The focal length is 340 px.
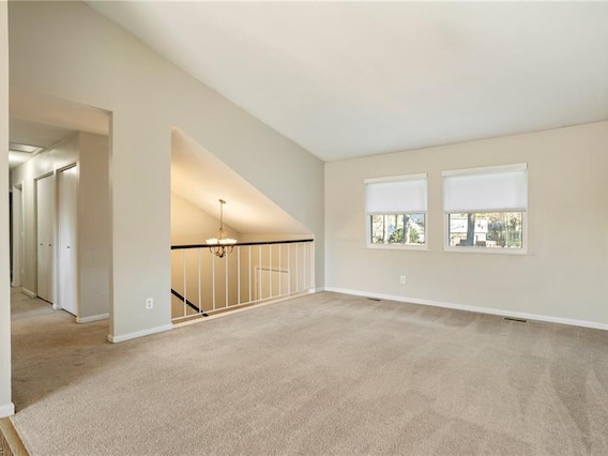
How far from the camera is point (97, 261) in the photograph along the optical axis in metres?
4.41

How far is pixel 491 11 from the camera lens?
2.50 meters

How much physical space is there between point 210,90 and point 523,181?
406 centimetres

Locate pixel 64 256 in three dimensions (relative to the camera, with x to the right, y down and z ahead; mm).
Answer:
(-3254, 386, 4717)

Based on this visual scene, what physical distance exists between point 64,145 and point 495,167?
575 centimetres

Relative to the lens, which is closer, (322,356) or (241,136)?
(322,356)

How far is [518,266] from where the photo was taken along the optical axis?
4239 mm

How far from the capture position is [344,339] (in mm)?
3467

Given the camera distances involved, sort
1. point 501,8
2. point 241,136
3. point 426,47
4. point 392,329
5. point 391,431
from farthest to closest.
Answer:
point 241,136, point 392,329, point 426,47, point 501,8, point 391,431

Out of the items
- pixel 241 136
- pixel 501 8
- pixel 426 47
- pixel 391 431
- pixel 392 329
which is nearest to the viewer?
pixel 391 431

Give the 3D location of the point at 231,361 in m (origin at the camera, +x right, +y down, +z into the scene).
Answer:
(-0.61, 1.13, 2.92)

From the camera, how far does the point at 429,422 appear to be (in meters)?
1.99

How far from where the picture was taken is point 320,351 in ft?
10.3

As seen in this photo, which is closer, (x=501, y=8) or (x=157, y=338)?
(x=501, y=8)

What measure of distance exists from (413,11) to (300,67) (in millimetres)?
1307

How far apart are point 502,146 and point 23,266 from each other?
808cm

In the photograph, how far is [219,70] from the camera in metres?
3.89

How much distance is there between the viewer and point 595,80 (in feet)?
10.1

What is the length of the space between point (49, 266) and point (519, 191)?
6631 millimetres

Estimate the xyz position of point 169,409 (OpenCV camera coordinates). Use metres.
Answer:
(-0.84, 1.13, 2.15)

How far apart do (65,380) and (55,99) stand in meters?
2.42

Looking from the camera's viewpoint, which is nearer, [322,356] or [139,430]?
[139,430]

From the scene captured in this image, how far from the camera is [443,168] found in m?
4.83
